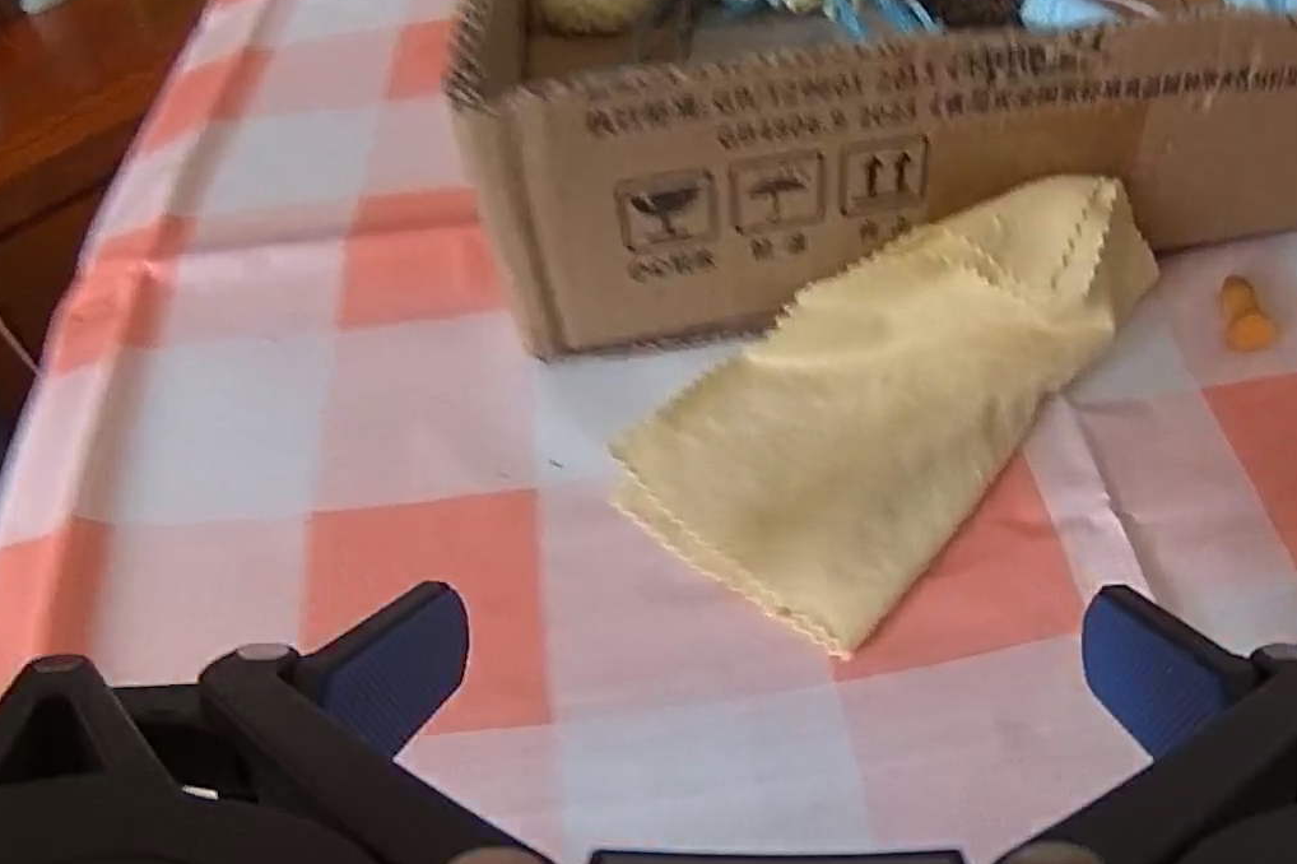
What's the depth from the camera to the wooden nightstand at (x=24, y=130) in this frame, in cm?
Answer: About 40.6 cm
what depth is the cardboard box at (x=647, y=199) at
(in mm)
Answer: About 197 mm
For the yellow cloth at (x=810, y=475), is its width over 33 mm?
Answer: Yes
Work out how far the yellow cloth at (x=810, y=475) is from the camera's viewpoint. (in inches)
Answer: About 8.0 in
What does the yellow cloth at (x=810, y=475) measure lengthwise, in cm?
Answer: About 11.5 cm
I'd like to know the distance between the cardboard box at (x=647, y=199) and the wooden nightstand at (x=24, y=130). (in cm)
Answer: About 46.8 cm
